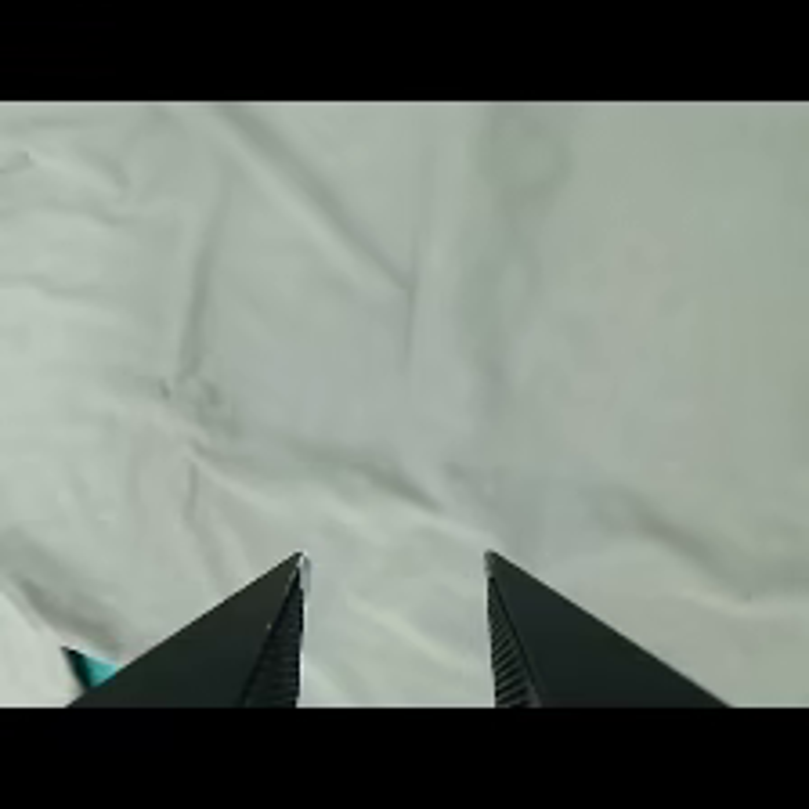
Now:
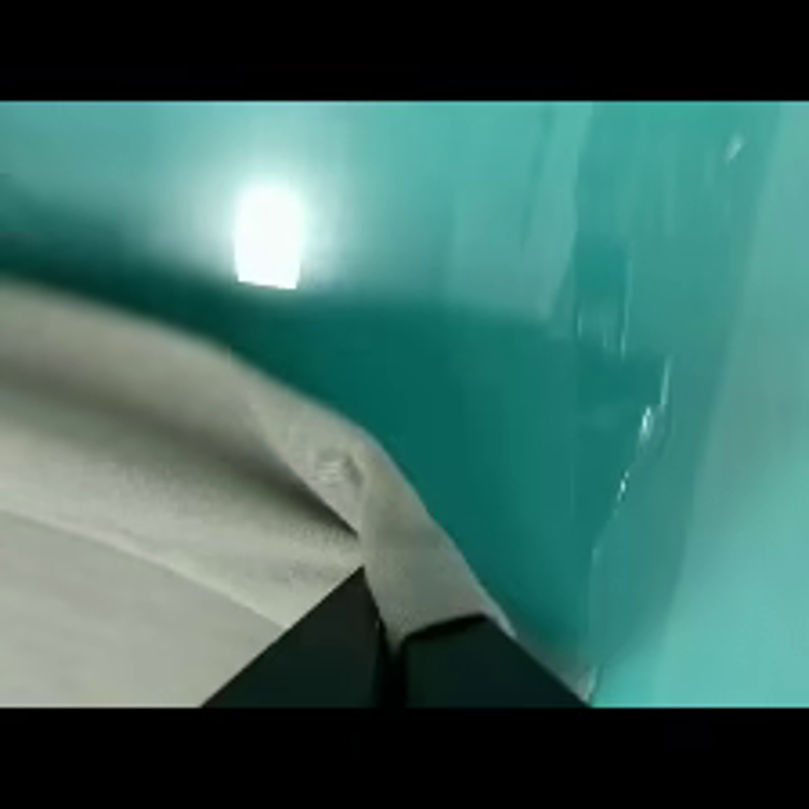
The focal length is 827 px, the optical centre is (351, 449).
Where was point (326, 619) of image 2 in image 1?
on the gripper
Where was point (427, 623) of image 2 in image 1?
on the gripper
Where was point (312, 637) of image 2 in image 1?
on the gripper
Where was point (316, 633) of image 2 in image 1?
on the gripper
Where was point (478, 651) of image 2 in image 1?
on the gripper
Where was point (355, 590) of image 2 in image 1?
on the gripper
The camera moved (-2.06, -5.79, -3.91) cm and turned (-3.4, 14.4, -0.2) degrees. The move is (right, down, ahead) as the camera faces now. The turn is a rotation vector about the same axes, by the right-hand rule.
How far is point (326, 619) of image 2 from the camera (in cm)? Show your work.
Same point in image 1: it moves with the camera, so can't triangulate
Depth ≈ 13.3 cm
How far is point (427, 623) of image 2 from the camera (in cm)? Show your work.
Same point in image 1: it moves with the camera, so can't triangulate
Depth ≈ 13.0 cm
